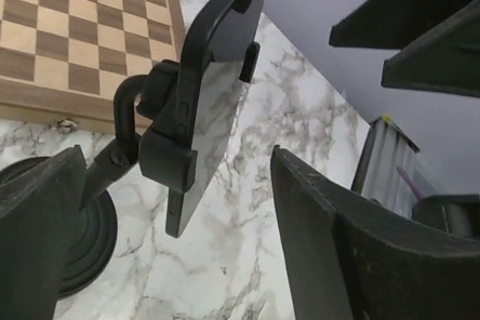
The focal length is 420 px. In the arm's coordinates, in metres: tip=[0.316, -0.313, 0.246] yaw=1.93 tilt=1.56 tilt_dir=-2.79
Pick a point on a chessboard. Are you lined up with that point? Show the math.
Chessboard: pixel (26, 7)
Going straight down, the gripper lands at: (15, 303)
Offset right in the image ≈ -0.063 m (measured parallel to the ground, though from here the point appears right of the landing spot)
Offset up in the image ≈ 0.248 m
Image right, in the arm's axes = (cos(yaw), sin(yaw)) = (cos(1.93), sin(1.93)) = (-0.352, 0.936)
Image up, in the arm's axes = (-sin(yaw), cos(yaw)) = (-0.936, -0.352)
Move = offset right · image right + offset up · image up = -0.063 · (-0.352, 0.936) + 0.248 · (-0.936, -0.352) = (-0.210, -0.146) m
New position = tip + move = (0.316, -0.313) + (-0.210, -0.146) = (0.106, -0.459) m
Distance to move = √((-0.210)² + (-0.146)²) = 0.256 m
Lined up (within 0.02 m)? 0.256 ≥ 0.02, so no
